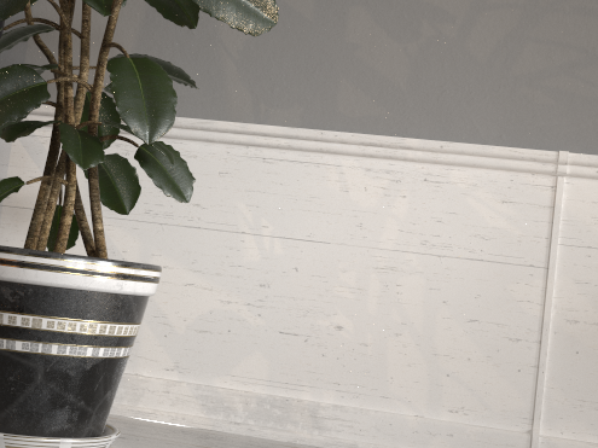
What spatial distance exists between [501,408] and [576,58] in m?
0.67

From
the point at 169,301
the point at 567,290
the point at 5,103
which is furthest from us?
the point at 169,301

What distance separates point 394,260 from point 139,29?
2.32ft

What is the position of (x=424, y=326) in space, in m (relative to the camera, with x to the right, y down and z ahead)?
(0.24, 0.19, 2.03)

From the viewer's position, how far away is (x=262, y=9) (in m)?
1.66

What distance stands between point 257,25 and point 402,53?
0.51m

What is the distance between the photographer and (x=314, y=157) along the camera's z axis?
2.09 metres

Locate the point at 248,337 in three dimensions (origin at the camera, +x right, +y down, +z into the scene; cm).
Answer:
(-10, 22, 209)

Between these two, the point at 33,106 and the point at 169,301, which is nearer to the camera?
the point at 33,106

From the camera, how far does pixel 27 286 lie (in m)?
1.53

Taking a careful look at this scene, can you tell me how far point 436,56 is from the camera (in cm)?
207

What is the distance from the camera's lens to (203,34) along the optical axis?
2.16 meters

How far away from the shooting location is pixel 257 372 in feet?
6.82

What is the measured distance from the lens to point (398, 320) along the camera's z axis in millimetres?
2038

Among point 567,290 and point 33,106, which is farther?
point 567,290

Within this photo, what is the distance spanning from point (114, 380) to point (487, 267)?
2.46 ft

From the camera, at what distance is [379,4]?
6.87ft

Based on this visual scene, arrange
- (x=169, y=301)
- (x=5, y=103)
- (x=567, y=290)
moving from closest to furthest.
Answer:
(x=5, y=103)
(x=567, y=290)
(x=169, y=301)

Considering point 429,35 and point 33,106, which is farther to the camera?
point 429,35

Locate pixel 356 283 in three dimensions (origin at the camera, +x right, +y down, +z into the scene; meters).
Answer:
(0.11, 0.11, 2.06)

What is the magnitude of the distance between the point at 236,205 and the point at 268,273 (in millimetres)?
149

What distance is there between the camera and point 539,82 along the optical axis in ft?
6.65

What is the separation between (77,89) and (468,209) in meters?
0.76
